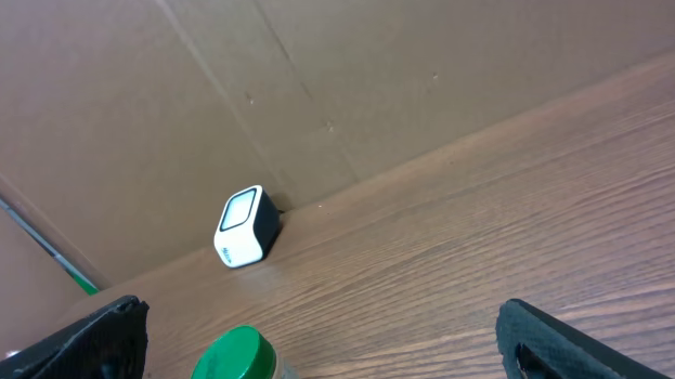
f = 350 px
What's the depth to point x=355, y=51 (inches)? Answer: 21.7 in
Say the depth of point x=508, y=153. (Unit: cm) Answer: 48.6 cm
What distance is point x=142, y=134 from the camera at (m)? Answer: 0.685 m
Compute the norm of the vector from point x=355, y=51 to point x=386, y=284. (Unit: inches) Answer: 14.2 in
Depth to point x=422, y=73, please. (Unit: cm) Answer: 55.4 cm
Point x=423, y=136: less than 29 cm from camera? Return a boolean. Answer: False
